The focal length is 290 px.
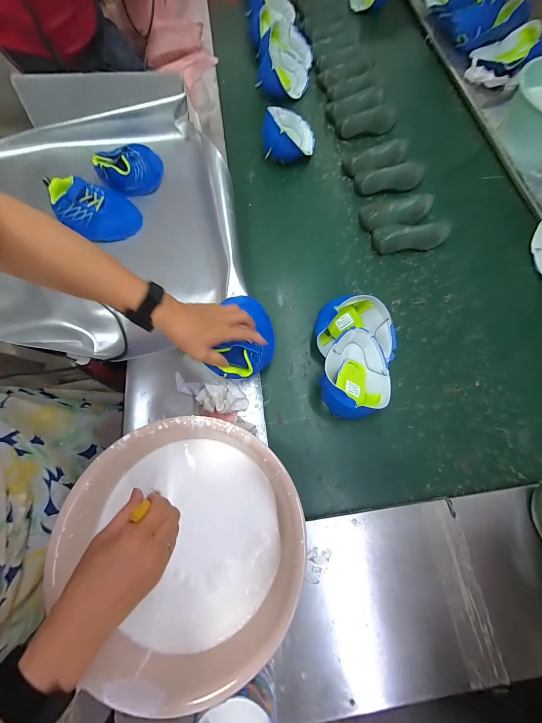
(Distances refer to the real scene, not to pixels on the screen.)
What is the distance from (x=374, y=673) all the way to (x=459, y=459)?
361 millimetres

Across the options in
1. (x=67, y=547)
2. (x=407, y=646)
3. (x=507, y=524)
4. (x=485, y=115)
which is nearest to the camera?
(x=67, y=547)

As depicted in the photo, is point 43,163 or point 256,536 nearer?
point 256,536

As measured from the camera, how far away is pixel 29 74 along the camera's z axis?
25.09 inches

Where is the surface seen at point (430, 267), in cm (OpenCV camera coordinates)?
(39.0, -23.0, 70.5)

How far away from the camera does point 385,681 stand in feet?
1.350

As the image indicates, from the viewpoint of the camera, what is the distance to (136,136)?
0.755 m

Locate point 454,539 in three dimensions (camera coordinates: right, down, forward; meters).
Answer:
(0.302, 0.293, 0.473)

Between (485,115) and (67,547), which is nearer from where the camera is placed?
(67,547)

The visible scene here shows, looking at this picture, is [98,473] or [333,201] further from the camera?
[333,201]

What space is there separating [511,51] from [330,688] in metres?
1.713

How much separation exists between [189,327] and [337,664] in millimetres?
537

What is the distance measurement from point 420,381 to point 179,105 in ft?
2.861

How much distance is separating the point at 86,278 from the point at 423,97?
1.243 meters

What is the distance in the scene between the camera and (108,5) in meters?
1.000

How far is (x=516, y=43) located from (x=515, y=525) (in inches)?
56.45

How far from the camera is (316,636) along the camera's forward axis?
0.429 meters

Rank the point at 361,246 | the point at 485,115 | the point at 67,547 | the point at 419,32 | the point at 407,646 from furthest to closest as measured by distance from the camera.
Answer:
the point at 419,32 > the point at 485,115 > the point at 361,246 > the point at 407,646 > the point at 67,547

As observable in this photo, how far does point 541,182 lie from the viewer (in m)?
0.789

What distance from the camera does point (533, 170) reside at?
0.816 meters

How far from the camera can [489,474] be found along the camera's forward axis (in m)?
0.537

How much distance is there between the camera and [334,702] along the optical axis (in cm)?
40.1

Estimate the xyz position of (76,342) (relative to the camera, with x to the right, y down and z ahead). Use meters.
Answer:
(-0.372, -0.036, 0.549)
